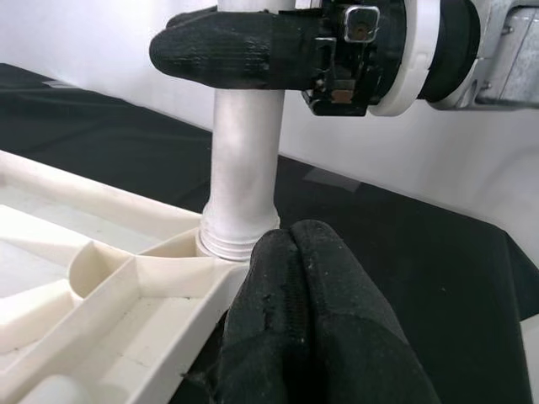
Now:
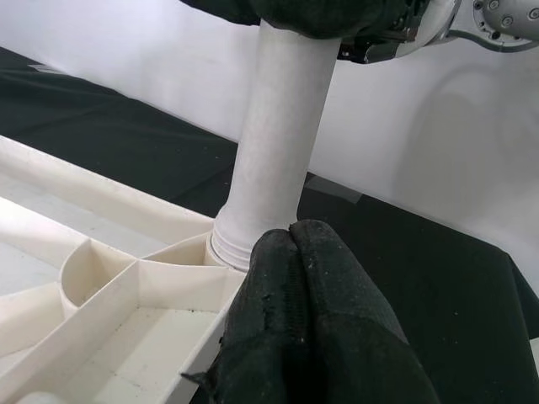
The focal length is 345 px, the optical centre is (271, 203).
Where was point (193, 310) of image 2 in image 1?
[188, 298]
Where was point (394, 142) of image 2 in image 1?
[388, 129]
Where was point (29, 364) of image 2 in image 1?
[43, 347]
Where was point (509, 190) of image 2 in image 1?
[505, 169]
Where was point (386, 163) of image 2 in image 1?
[382, 151]
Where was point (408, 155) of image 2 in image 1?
[402, 141]
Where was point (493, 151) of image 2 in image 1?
[486, 131]
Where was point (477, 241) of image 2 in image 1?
[475, 222]
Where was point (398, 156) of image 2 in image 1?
[393, 143]
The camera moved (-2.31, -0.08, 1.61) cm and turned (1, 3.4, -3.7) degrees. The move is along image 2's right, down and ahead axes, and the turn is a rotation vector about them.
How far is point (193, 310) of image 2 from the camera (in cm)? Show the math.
Same point in image 1: (188, 298)
Lens distortion: small
With the camera's turn undone = (188, 298) rotated by (-1, -3.4, 3.7) degrees = (159, 300)
Parallax in x = 159 − 193 = -34 px
Pixels from centre = 159 − 271 = -112 px
Depth = (focal length × move right − pixels from centre × move ahead) / parallax = (345 × (-2.31) − (-112) × 1.61) / (-34) = (-796.95 − (-180.32)) / (-34) = -616.63 / (-34) = 18.1 cm
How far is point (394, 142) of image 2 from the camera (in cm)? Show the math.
Same point in image 1: (388, 129)
Lens distortion: small
With the camera's turn undone = (388, 129) rotated by (-1, -3.4, 3.7) degrees = (369, 143)
Parallax in x = 369 − 394 = -25 px
Pixels from centre = 369 − 271 = 98 px
Depth = (focal length × move right − pixels from centre × move ahead) / parallax = (345 × (-2.31) − 98 × 1.61) / (-25) = (-796.95 − 157.78) / (-25) = -954.73 / (-25) = 38.2 cm
